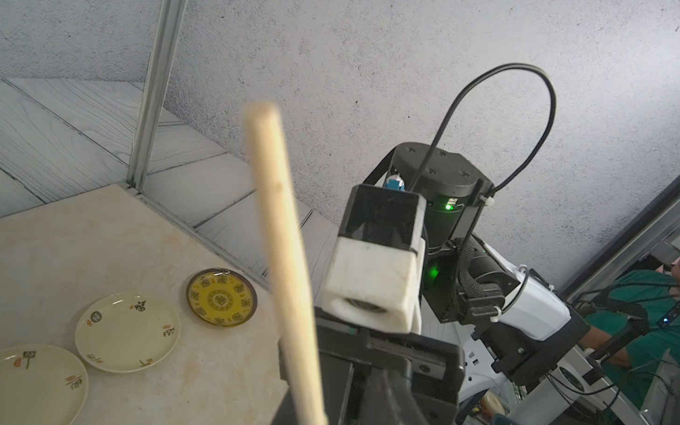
Along the viewing direction, how far away is the spot at pixel (x=218, y=270)? Give it in millimeters. Digits only. Answer: 721
the spot at pixel (x=262, y=75) further than 1000mm from cam
Return a boolean. Answer: false
Q: distance between the spot at pixel (x=20, y=157) and the spot at pixel (x=262, y=75)? Give it in millimeters. Digits only. Answer: 475
Tell me the distance from the viewpoint to the spot at pixel (x=81, y=106). Give it in millimeters. Digits only. Answer: 624
I'm checking: the spot at pixel (x=245, y=338) further than 300mm from the camera? Return a boolean. Answer: true
The spot at pixel (x=487, y=301) vs the spot at pixel (x=20, y=157): is the first one nearer the camera? Return a boolean. Answer: true
